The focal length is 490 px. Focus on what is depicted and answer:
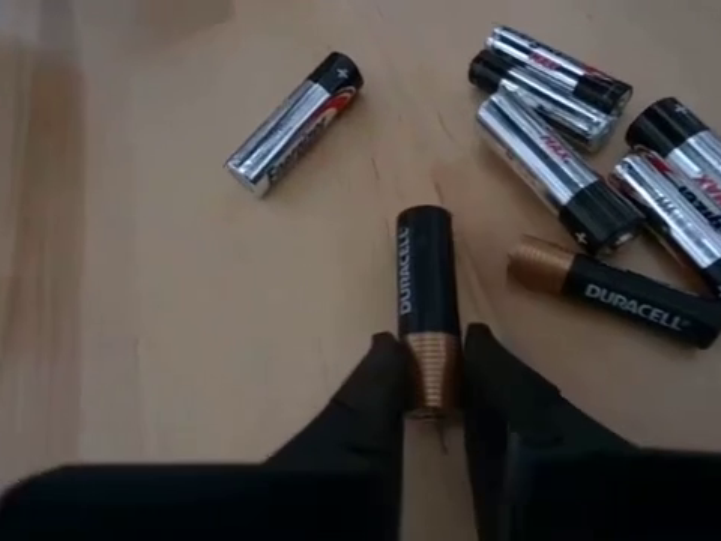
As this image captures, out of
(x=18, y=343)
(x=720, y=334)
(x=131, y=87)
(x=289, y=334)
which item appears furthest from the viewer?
(x=131, y=87)

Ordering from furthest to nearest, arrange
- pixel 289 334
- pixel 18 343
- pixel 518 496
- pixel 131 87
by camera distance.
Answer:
pixel 131 87, pixel 18 343, pixel 289 334, pixel 518 496

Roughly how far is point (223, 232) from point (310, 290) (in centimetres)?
3.6

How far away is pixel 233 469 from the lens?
0.036 m

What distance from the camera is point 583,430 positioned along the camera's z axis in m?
0.063

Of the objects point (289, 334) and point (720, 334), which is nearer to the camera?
point (720, 334)

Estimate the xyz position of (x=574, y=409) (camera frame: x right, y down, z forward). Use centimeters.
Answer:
(3.1, 2.0, 6.8)

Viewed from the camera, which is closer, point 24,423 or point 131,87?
point 24,423

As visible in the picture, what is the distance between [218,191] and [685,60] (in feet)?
0.452

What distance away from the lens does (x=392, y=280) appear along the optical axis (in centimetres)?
12.4

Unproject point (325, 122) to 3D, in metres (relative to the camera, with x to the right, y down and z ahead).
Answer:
(-0.010, -0.044, 0.146)

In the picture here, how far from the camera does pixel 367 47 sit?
16.2cm

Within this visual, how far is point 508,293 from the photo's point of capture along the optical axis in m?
0.115

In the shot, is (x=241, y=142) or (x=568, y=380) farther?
(x=241, y=142)

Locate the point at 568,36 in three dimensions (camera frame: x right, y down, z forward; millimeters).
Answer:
(62, -69, 143)

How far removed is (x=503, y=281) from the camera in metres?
0.117

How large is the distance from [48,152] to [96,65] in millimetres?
42

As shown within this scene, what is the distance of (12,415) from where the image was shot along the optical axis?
13.6cm

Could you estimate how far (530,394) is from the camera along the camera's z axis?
74 mm

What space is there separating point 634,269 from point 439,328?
0.049 meters

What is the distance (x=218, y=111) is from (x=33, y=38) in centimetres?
11.8

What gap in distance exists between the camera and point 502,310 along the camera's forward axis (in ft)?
0.375
